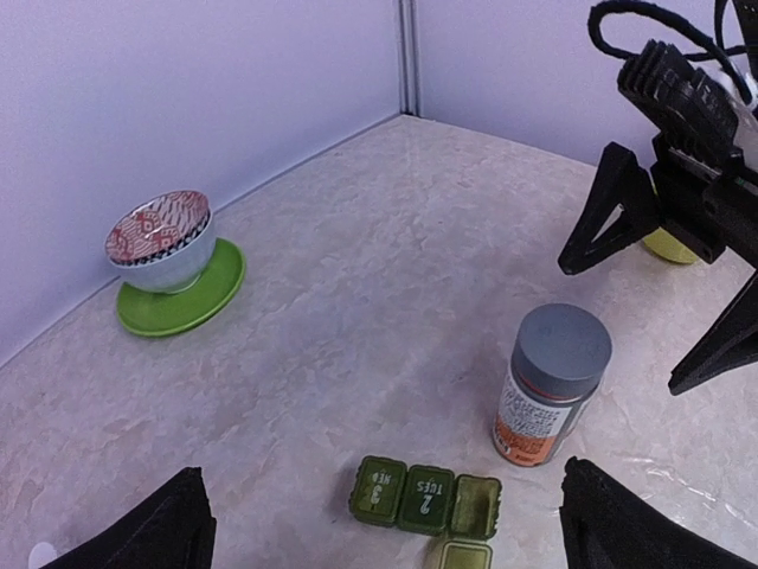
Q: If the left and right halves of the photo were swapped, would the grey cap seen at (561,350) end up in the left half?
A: Yes.
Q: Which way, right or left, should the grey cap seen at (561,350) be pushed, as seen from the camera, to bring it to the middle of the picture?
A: Left.
